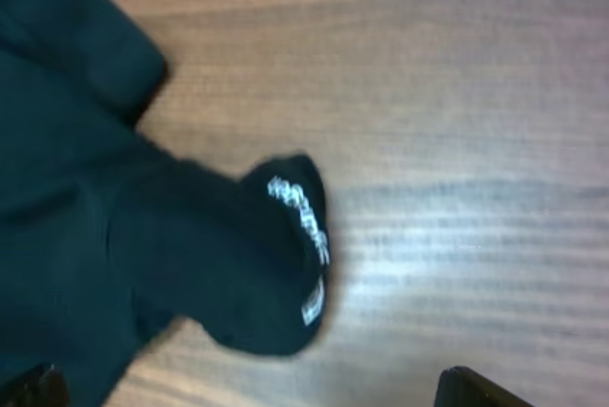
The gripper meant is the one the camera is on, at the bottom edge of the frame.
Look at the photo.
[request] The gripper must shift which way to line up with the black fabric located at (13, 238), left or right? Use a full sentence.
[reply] In this image, the black fabric sits on the gripper's left.
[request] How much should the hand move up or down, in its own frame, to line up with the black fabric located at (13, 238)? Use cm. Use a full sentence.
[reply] For the arm to point straight at the black fabric located at (13, 238), its up/down shift in the tool frame is 5.8 cm down.
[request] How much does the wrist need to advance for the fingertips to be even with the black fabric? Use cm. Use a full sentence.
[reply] Depth-wise, along the approach, the black fabric lies in front of the fingers by 18.3 cm.
